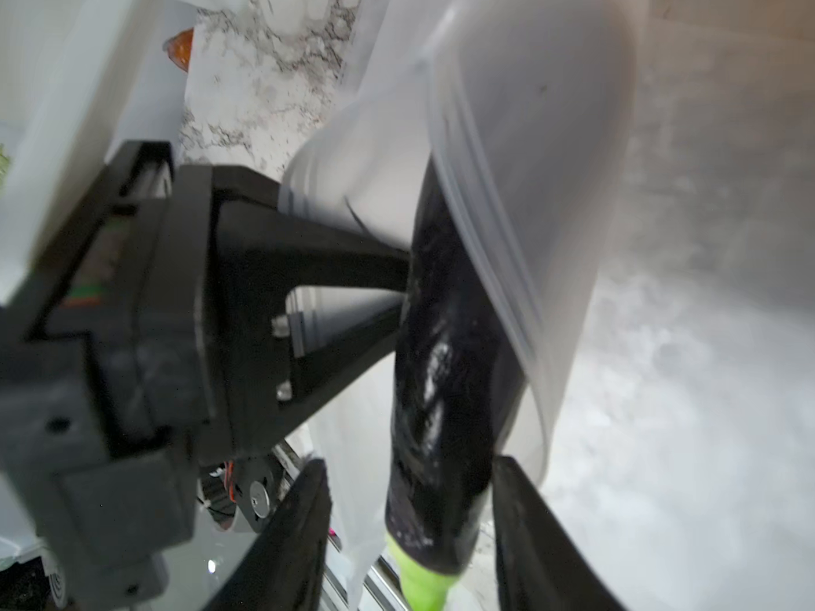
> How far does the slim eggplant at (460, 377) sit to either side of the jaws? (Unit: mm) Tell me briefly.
Roughly 12 millimeters right for the slim eggplant at (460, 377).
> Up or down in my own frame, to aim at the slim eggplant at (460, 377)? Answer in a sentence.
It's up.
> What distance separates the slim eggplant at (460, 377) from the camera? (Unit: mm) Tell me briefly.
Close to 82 millimeters.
